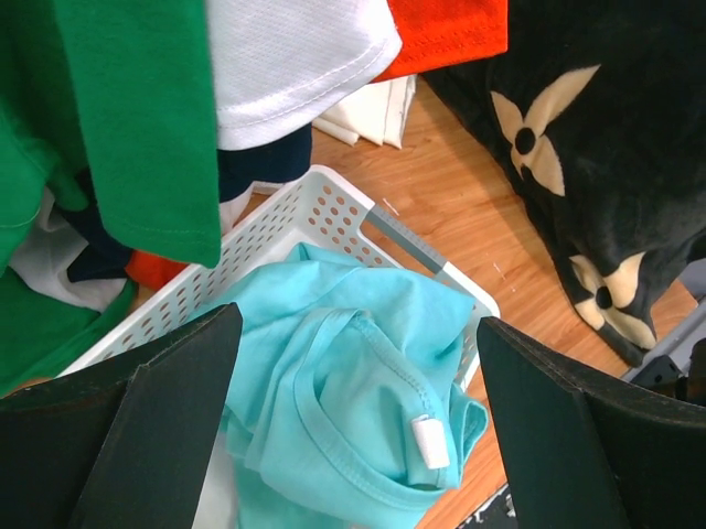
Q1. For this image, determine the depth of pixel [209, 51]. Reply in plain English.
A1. The estimated depth of pixel [209, 51] from the camera is 5.6in.

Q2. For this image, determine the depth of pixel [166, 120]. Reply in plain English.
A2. The estimated depth of pixel [166, 120] from the camera is 5.9in.

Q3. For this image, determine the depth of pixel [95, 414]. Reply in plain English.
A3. The estimated depth of pixel [95, 414] from the camera is 2.7in.

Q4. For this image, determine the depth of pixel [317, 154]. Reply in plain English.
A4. The estimated depth of pixel [317, 154] from the camera is 19.1in.

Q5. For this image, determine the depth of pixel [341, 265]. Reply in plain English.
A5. The estimated depth of pixel [341, 265] from the camera is 13.2in.

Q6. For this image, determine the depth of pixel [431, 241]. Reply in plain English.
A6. The estimated depth of pixel [431, 241] from the camera is 19.2in.

